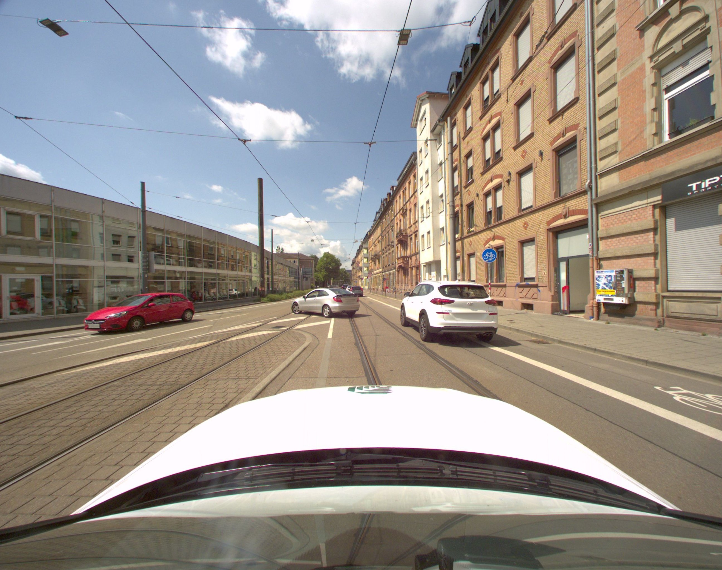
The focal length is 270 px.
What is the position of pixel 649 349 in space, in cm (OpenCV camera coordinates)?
(582, 133, 553)

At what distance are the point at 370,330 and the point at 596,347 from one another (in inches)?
231

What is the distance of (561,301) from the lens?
11.0 m

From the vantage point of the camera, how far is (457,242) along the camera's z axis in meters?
19.8

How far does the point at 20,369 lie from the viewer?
5.49 metres

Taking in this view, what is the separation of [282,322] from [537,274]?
11.2 meters

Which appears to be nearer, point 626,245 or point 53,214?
point 626,245

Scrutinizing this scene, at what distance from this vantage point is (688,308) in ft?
22.6

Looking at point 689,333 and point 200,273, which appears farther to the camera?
point 200,273

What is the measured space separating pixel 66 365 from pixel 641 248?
14.7 m

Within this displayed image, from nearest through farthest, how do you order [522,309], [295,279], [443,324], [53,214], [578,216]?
[443,324]
[578,216]
[522,309]
[53,214]
[295,279]

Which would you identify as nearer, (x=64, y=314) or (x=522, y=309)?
(x=522, y=309)

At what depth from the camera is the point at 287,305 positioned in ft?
73.1

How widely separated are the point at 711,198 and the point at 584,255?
3.54m

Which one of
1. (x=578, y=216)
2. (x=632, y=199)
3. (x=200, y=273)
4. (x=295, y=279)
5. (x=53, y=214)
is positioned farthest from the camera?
(x=295, y=279)

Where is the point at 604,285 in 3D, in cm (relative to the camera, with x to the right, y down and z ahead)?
(756, 6, 855)

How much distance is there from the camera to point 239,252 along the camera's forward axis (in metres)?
31.9

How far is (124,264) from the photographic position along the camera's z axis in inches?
707

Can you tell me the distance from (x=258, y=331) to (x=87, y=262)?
1490 centimetres

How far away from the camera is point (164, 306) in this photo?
39.1ft

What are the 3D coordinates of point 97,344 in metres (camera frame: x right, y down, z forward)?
(-7.92, 1.80, 7.97)

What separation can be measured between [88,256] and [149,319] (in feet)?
33.3

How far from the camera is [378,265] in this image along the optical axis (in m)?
60.3
